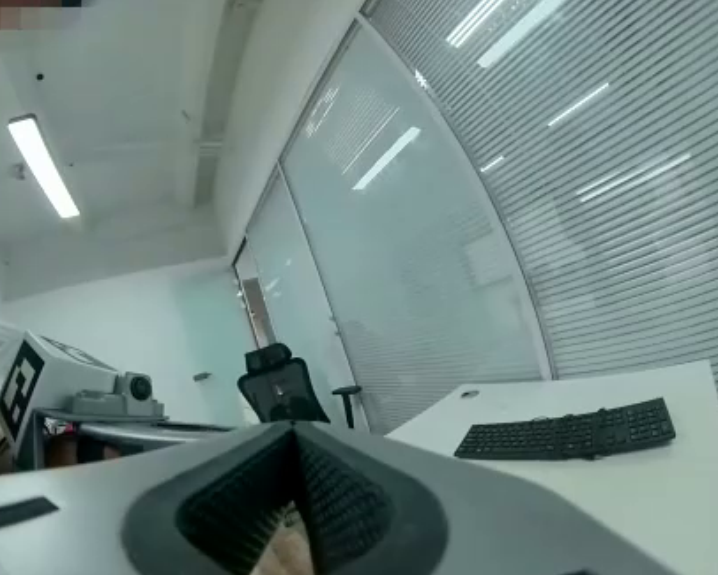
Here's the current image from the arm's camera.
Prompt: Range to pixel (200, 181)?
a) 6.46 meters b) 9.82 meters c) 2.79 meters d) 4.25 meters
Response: c)

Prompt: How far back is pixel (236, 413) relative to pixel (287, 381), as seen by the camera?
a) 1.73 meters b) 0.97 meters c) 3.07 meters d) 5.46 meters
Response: b)

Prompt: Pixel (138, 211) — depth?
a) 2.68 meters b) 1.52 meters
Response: a)

